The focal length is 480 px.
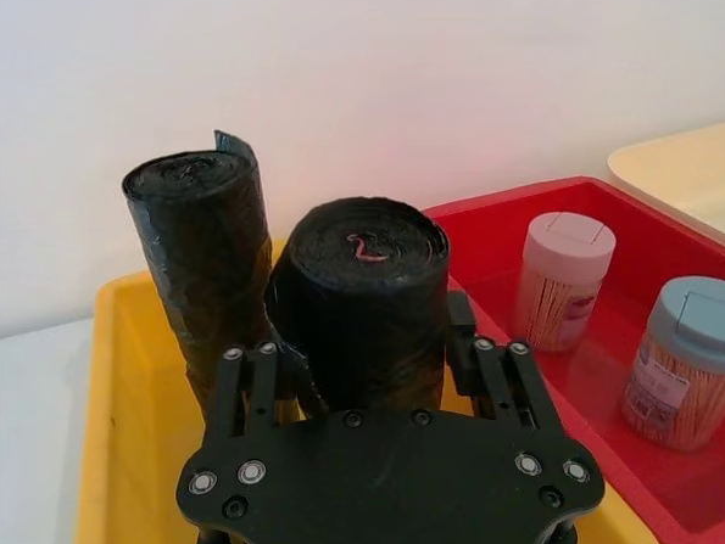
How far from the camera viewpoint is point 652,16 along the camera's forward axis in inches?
16.41

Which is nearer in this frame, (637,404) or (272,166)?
(637,404)

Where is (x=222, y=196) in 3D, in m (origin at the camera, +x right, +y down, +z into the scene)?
(-0.049, -0.027, 0.169)

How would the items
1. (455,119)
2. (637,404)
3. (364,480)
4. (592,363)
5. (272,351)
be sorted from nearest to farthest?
(364,480) → (272,351) → (637,404) → (592,363) → (455,119)

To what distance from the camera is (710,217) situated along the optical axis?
491 millimetres

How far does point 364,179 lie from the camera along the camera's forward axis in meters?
0.401

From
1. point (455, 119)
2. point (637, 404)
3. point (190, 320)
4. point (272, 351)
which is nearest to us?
point (272, 351)

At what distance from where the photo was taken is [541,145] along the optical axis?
0.452 metres

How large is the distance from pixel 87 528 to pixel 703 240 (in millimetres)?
384

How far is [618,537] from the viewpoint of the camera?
161 millimetres

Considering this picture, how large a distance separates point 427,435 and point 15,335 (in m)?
0.366

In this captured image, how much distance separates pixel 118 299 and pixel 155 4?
18.1 cm

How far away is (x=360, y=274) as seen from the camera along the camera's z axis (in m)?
0.133

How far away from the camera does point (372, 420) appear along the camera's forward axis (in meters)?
0.120

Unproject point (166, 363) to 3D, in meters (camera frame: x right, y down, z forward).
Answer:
(-0.131, 0.061, 0.322)

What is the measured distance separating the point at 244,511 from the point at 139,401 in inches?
8.25

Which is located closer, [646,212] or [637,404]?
[637,404]

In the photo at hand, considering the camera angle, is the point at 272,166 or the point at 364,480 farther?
the point at 272,166

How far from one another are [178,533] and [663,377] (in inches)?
10.39

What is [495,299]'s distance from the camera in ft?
1.255

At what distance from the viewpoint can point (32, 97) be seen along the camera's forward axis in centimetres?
28.6

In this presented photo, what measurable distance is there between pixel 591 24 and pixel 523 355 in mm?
373

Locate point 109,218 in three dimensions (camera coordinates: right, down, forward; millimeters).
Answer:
(-181, -38, 342)
